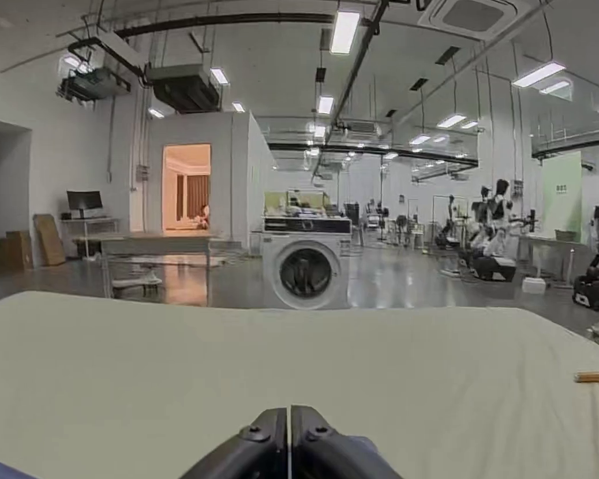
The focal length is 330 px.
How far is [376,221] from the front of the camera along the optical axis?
27.303 ft

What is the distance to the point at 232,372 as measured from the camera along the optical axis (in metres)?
0.59

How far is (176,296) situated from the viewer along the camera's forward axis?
3232 mm

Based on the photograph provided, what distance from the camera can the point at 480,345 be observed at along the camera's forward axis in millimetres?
717

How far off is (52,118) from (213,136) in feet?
11.14

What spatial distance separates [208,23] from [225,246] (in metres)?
4.32

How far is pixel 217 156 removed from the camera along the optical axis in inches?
270.66

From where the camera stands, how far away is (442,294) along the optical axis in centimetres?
369.8

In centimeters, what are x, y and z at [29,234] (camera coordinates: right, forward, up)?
(-437.9, 416.7, 19.4)

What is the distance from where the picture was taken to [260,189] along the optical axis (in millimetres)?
7909

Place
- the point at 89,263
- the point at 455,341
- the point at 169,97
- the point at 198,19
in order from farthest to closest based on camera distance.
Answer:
the point at 169,97
the point at 89,263
the point at 198,19
the point at 455,341

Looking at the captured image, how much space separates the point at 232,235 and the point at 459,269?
15.217 ft

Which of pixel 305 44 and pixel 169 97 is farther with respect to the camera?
pixel 305 44

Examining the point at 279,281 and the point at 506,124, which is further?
the point at 506,124

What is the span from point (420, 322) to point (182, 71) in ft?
19.53

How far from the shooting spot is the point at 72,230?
5251 mm

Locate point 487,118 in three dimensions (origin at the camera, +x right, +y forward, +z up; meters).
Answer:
(4.175, 6.279, 2.784)

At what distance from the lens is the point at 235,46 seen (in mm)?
7480

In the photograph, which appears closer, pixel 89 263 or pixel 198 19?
pixel 198 19

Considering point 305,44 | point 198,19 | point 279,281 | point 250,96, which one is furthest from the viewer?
point 250,96

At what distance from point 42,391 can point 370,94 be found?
1018.7cm

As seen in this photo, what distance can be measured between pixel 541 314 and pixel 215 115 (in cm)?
688.8

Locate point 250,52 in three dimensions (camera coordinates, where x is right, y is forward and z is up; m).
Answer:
(-1.260, 7.788, 4.981)
